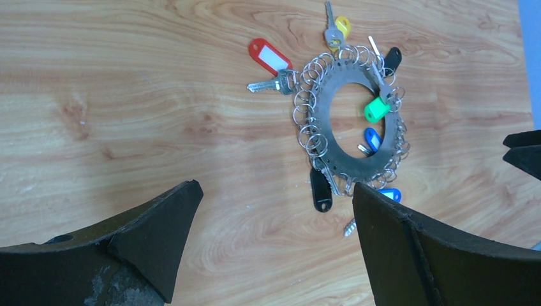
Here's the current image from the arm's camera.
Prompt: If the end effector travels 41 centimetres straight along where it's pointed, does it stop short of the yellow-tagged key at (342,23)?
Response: No.

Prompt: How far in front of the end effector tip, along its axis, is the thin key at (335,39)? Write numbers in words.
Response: Twenty-one centimetres.

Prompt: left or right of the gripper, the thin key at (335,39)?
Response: Right.

